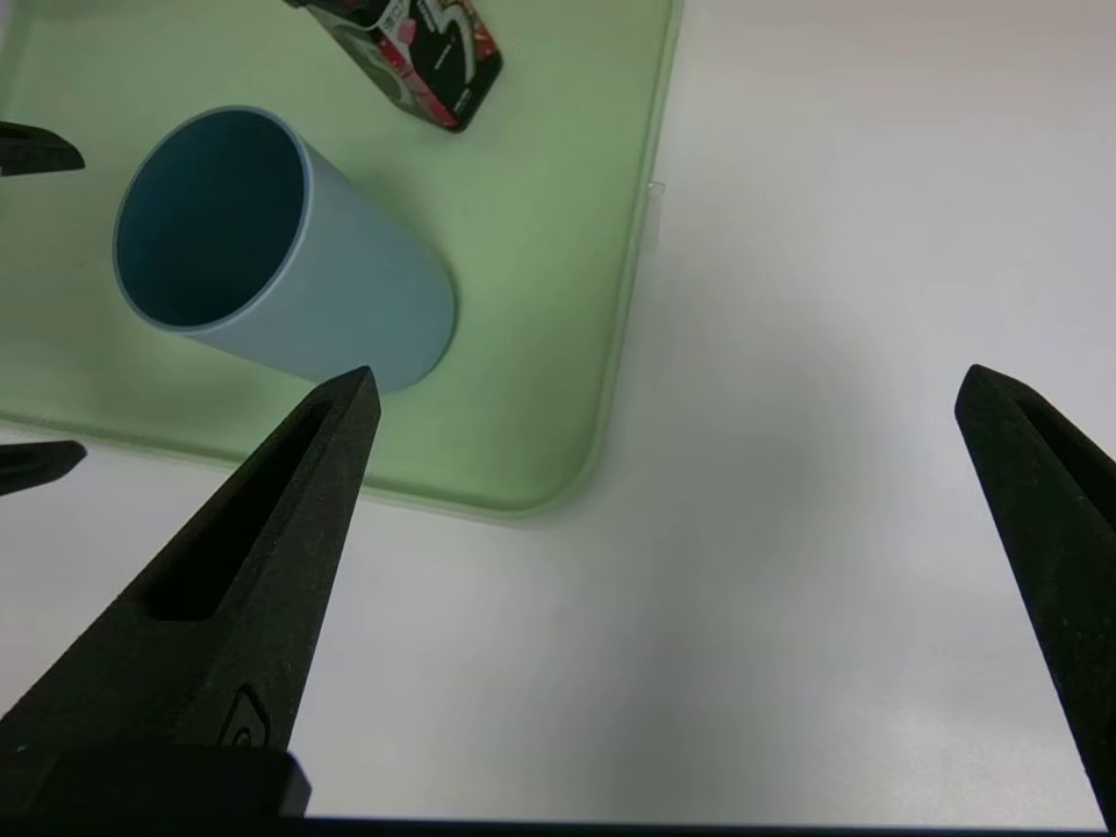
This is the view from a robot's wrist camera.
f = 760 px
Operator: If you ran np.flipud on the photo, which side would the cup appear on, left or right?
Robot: Left.
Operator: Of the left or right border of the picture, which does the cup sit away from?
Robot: Right.
